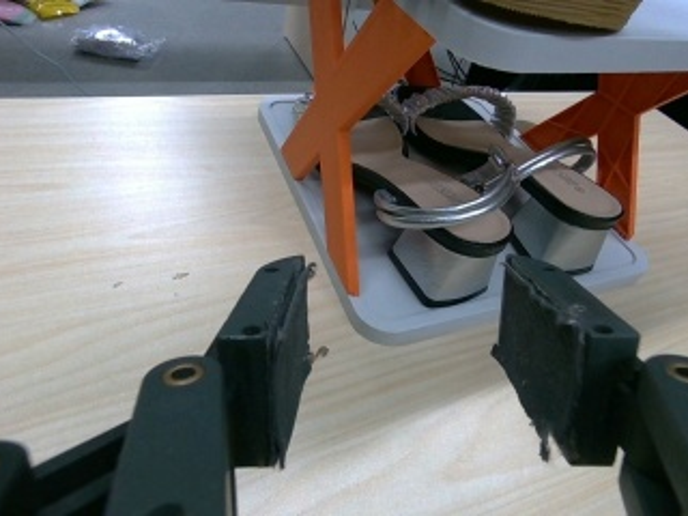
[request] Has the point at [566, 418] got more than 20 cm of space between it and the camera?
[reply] No
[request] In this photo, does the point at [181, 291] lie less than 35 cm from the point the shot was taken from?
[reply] Yes
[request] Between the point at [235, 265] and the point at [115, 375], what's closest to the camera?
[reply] When the point at [235, 265] and the point at [115, 375] are compared by distance to the camera, the closer is the point at [115, 375].
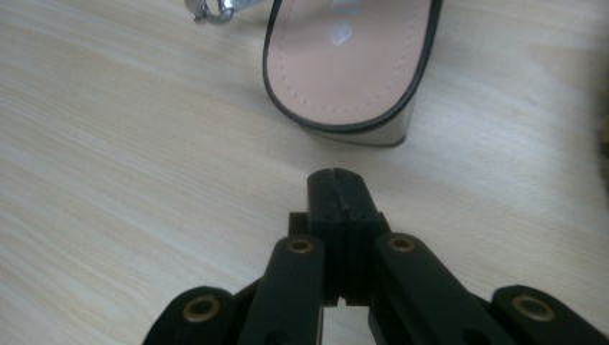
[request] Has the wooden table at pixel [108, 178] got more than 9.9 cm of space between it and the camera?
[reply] Yes
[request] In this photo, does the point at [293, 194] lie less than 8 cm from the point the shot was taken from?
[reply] No
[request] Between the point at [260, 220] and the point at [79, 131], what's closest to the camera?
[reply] When the point at [260, 220] and the point at [79, 131] are compared by distance to the camera, the closer is the point at [260, 220].
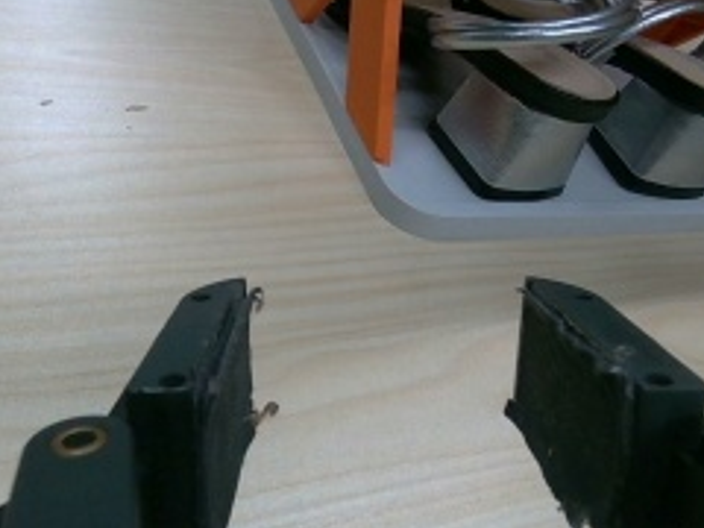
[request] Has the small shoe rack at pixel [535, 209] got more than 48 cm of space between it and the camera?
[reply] No
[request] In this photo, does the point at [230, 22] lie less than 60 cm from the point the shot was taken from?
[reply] Yes
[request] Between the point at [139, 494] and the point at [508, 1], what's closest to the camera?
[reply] When the point at [139, 494] and the point at [508, 1] are compared by distance to the camera, the closer is the point at [139, 494].
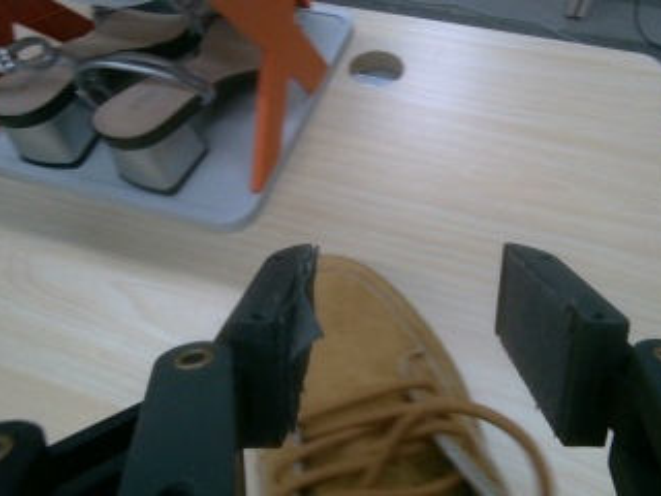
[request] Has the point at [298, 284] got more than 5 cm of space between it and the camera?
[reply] Yes
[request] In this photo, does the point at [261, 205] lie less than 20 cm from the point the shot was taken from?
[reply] No
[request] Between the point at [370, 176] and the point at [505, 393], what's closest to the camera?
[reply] When the point at [370, 176] and the point at [505, 393] are compared by distance to the camera, the closer is the point at [505, 393].
